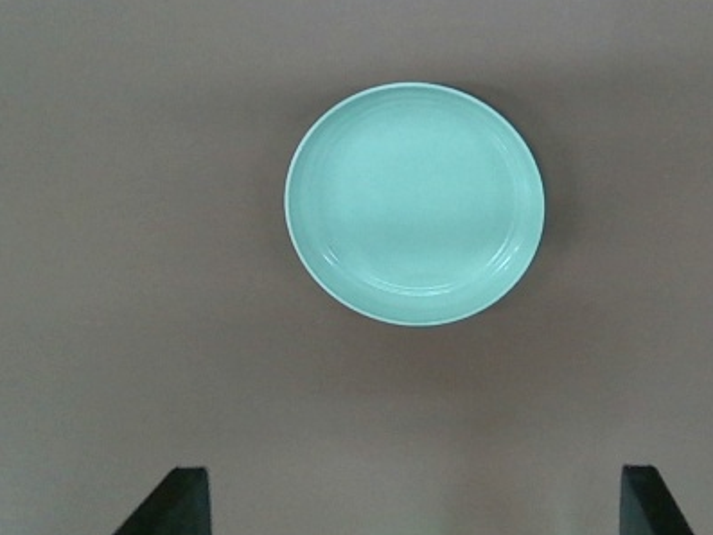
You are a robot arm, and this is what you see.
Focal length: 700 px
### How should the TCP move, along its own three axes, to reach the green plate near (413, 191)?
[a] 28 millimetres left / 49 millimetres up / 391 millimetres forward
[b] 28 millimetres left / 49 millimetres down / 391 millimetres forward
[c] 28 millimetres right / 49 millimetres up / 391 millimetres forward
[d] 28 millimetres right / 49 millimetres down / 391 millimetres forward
[a]

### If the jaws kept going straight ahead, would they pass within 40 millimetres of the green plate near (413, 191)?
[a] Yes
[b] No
[b]

